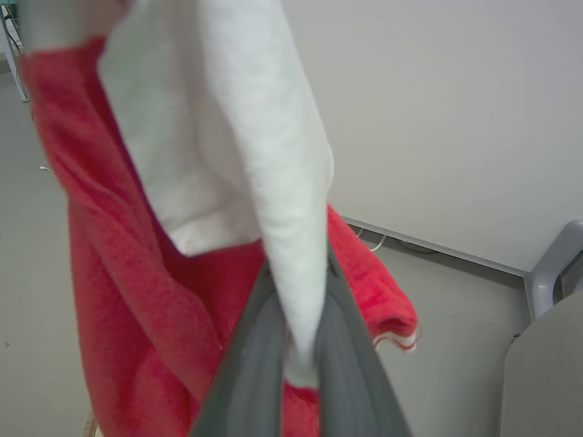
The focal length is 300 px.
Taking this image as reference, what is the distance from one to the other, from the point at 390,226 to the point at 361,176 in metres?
0.149

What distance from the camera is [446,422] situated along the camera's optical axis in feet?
1.589

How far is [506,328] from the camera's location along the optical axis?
0.607 metres

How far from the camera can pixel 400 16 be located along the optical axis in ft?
1.482

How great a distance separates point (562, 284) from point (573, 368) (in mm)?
410

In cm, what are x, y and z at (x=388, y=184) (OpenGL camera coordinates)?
(21.5, 7.4, -64.5)

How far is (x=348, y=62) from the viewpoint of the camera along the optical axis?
530 mm

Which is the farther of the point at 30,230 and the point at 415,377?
the point at 30,230

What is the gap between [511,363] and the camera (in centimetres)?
42.0

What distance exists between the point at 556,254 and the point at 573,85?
0.338 m

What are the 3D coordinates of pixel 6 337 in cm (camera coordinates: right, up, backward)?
(-59.8, -25.0, -61.5)

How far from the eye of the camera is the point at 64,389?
53.9cm

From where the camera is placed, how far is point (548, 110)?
43.3 centimetres

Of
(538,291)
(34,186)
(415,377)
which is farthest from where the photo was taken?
(34,186)

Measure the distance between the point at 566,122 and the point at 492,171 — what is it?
0.131 metres

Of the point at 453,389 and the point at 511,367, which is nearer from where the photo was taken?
the point at 511,367

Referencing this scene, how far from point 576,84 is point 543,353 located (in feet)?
1.269

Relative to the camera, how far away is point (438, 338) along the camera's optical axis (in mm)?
595

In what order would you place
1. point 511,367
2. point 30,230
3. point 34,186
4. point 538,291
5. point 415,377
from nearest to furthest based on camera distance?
point 511,367, point 415,377, point 538,291, point 30,230, point 34,186

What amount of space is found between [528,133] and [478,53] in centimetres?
15.8

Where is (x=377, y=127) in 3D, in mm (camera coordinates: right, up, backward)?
(170, 180, -580)

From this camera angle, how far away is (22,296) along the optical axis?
2.257ft

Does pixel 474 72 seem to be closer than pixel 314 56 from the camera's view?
Yes
